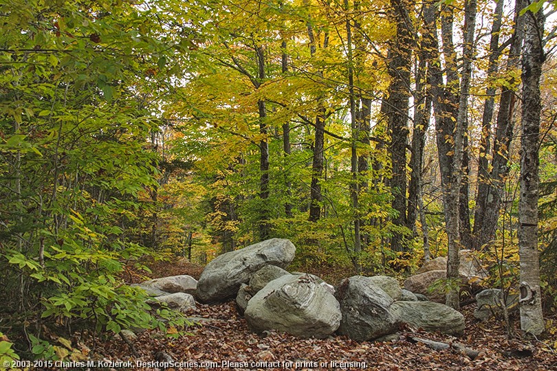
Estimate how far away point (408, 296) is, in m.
7.689
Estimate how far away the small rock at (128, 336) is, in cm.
513.7
